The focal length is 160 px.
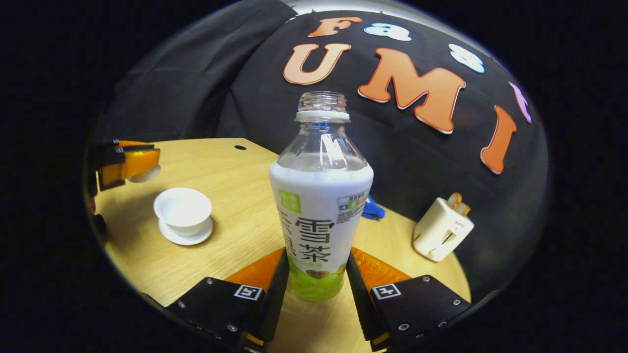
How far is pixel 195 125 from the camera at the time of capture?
57.2cm

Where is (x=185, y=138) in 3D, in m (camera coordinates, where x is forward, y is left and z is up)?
(0.583, 0.687, 0.253)

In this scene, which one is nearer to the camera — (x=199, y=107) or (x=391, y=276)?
(x=391, y=276)

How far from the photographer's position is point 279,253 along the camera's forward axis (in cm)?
12.5

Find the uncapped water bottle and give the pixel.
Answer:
[320, 196]

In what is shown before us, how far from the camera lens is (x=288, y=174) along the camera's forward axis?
0.221 ft

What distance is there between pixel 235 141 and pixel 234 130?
124mm

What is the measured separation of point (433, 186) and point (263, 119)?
74.6cm

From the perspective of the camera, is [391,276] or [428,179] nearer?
[391,276]

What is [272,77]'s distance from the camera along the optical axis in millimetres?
555

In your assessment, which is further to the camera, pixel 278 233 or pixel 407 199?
pixel 407 199

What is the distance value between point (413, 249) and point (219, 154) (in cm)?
69.1

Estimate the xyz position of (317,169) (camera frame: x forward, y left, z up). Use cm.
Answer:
(6.6, -0.1, 0.5)

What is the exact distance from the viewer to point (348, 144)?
0.078m

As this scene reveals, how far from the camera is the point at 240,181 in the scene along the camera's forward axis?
0.359 metres

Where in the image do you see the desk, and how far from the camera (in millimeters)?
(235, 230), 213 millimeters

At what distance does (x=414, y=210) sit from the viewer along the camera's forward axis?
47.8 centimetres

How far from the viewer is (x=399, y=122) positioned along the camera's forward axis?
415 mm

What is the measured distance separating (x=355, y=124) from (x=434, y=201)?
1.299 feet
